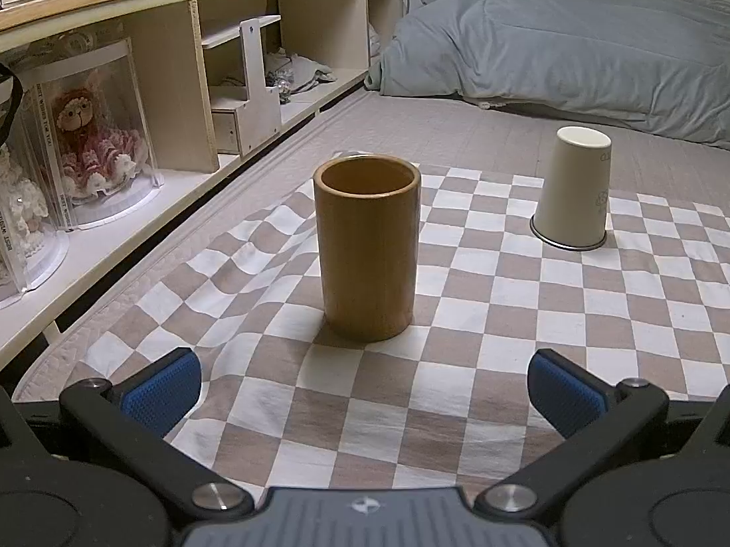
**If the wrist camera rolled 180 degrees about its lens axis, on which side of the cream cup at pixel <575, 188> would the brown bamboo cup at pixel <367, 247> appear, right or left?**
right

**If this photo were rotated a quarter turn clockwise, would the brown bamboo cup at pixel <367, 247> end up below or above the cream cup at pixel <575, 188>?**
above

